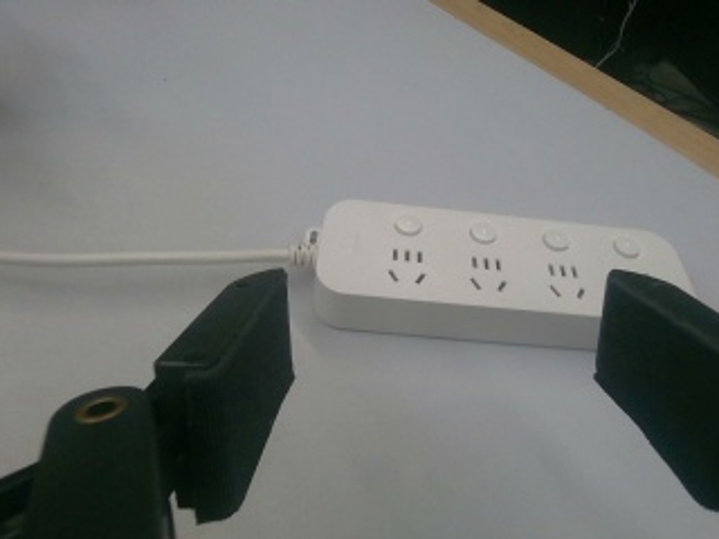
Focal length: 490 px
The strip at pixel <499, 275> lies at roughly 24.8 centimetres from the camera.
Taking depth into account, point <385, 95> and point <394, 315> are 23.4 centimetres apart.
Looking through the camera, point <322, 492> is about 20.6 centimetres away.
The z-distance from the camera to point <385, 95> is 40.7 centimetres.
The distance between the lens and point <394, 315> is 24.5 centimetres.
